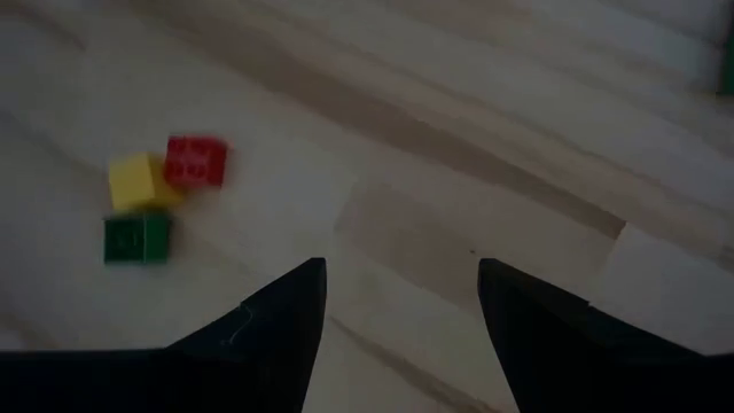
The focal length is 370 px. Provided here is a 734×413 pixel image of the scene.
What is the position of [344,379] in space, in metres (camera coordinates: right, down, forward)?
(-0.017, 0.108, 0.235)

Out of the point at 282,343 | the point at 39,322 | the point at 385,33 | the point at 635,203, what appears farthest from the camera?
the point at 39,322

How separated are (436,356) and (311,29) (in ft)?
0.759

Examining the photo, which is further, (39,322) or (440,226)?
(39,322)

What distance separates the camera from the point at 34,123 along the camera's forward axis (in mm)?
290

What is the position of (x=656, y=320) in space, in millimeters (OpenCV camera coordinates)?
(161, 64, 209)

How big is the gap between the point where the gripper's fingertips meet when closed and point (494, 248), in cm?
13.4

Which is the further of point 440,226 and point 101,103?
point 101,103

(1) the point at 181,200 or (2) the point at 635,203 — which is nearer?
(2) the point at 635,203

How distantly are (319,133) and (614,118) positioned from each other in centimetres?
18.2

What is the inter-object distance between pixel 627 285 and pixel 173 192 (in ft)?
0.953

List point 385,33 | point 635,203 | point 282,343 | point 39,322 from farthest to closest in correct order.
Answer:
point 39,322 > point 385,33 > point 635,203 > point 282,343

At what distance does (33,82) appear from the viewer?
0.963ft

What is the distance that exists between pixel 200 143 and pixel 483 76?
0.616ft

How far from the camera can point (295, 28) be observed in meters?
0.260

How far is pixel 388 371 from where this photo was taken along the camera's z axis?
0.758 feet

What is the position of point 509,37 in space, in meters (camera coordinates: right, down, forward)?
(0.088, -0.108, 0.235)

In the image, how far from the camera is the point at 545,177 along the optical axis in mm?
225

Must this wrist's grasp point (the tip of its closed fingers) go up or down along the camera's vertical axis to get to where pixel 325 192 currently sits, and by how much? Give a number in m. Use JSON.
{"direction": "up", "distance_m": 0.029}

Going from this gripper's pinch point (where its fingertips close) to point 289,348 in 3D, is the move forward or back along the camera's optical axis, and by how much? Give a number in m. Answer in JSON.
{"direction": "back", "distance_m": 0.036}

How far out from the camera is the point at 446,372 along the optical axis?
225 mm

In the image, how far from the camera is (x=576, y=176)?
0.222 m

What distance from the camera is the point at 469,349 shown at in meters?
0.224

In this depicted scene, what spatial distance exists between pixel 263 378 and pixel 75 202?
0.990ft

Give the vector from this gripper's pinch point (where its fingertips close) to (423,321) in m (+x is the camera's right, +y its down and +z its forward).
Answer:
(0.022, 0.051, 0.121)

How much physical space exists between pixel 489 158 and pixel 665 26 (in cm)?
12.9

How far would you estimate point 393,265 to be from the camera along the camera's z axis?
0.235 m
